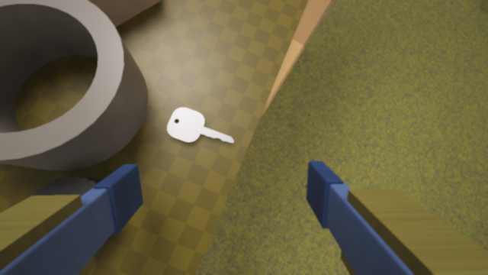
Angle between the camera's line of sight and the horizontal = 74°
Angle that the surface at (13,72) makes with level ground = 90°
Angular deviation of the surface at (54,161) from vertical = 0°
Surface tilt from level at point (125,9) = 90°
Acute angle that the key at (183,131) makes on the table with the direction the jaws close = 20°
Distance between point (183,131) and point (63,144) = 7.0 centimeters
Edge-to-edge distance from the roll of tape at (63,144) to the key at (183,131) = 1.9 centimeters
